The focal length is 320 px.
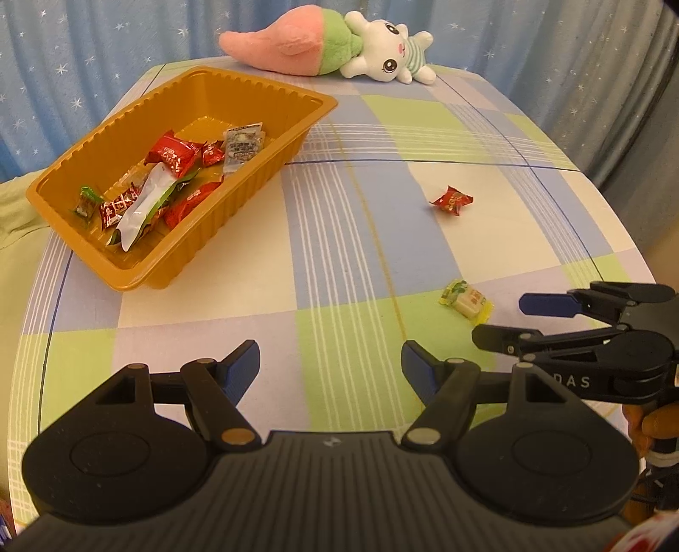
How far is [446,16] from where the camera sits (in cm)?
55.1

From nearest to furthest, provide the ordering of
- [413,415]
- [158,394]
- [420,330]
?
[158,394] → [413,415] → [420,330]

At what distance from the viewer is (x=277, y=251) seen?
0.855ft

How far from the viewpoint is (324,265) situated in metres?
0.257

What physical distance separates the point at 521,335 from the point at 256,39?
21.74 inches

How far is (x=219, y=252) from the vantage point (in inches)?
9.97

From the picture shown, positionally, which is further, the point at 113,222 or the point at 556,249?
the point at 556,249

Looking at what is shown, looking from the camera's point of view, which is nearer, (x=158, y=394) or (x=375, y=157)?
(x=158, y=394)

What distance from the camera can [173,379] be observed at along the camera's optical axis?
86 mm

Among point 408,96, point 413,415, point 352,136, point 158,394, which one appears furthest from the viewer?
point 408,96

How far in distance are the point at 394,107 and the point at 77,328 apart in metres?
0.485

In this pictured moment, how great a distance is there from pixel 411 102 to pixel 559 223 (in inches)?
11.57

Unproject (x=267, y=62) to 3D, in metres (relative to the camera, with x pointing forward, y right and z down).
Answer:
(0.443, -0.107, -0.348)

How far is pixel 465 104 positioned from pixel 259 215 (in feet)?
1.472

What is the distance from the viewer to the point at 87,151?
239 mm

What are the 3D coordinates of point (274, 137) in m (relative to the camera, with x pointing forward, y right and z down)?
(0.341, -0.066, -0.152)

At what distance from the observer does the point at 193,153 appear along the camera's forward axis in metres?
0.289

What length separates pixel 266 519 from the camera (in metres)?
0.038

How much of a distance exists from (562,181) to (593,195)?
0.259ft

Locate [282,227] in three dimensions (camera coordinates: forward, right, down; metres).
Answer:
(0.276, -0.043, -0.036)

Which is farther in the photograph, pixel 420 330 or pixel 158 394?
pixel 420 330

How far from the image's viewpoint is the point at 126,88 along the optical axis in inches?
22.51

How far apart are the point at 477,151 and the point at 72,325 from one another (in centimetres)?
51.2
